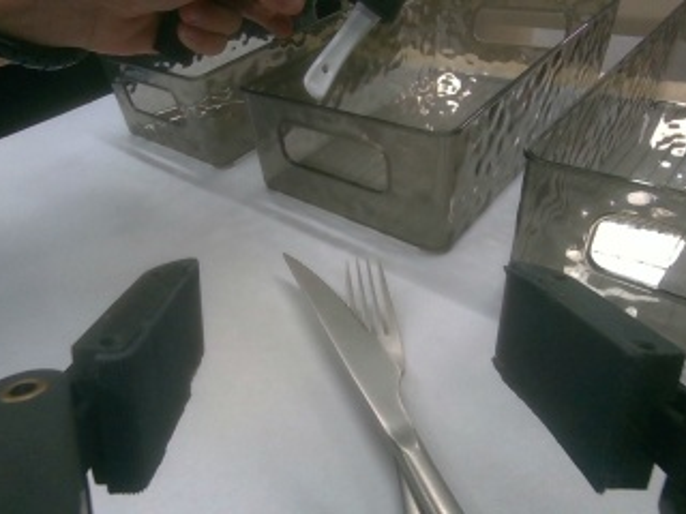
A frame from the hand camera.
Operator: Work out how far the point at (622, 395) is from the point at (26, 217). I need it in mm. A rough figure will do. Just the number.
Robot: 402
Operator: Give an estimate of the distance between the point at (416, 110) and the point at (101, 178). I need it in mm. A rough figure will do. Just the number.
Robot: 281
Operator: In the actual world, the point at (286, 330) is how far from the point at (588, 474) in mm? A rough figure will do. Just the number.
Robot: 177
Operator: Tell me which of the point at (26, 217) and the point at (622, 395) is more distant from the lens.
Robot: point at (26, 217)
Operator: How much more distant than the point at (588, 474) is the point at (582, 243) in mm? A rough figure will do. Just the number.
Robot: 130
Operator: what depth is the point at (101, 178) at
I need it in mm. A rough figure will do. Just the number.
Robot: 383
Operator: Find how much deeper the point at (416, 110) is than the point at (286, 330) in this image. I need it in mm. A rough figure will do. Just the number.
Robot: 181
